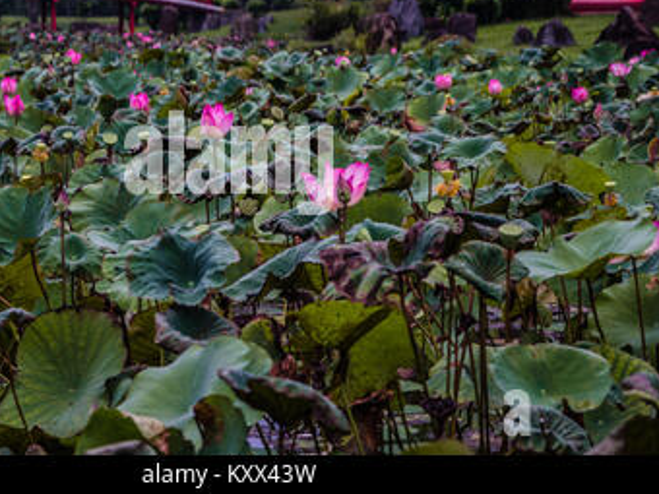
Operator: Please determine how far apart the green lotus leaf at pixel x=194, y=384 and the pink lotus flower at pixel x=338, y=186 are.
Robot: I'd say 76.6 centimetres.
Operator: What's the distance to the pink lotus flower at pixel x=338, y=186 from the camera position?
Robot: Roughly 400.7 centimetres.
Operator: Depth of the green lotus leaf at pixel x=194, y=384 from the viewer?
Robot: Looks like 391.2 centimetres.
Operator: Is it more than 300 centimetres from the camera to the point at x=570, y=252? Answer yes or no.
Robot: Yes
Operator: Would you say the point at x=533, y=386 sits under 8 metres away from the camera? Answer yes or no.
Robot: Yes
